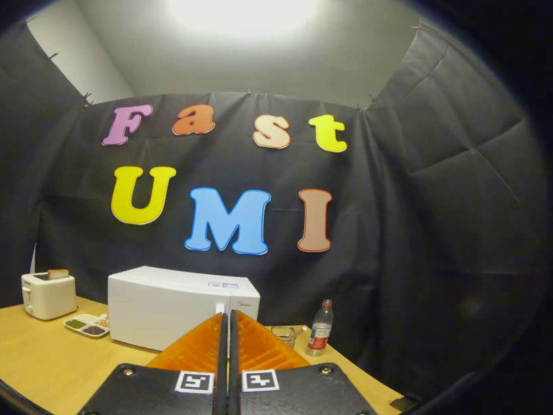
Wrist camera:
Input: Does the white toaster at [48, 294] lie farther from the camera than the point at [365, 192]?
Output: no
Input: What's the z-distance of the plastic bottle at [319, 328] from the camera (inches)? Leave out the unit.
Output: 21.2
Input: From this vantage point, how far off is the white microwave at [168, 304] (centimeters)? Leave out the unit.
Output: 43.2
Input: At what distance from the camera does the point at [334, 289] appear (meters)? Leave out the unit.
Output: 0.846
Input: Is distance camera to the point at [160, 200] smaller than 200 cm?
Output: yes
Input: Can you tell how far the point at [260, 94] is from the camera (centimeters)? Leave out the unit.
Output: 114.7
